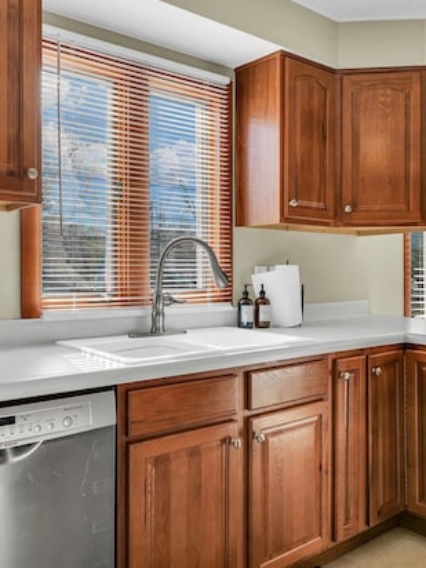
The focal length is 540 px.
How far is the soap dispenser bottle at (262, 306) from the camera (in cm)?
255.3
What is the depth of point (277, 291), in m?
2.604
